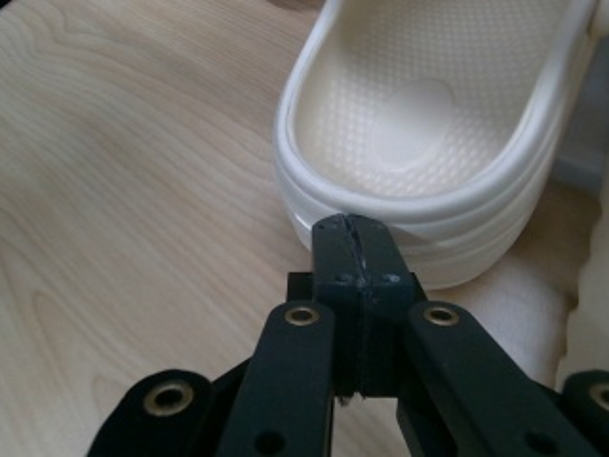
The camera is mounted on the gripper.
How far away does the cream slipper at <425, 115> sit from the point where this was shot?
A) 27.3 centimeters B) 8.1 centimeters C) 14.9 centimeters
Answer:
C
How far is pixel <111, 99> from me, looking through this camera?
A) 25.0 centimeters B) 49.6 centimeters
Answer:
A
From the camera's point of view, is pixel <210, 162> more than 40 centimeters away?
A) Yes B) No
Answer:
B
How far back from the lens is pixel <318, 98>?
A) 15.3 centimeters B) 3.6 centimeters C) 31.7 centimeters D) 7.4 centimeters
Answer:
A
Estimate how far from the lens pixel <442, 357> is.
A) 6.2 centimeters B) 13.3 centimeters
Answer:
A
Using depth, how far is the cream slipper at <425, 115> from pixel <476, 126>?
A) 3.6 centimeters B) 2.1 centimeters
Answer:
B
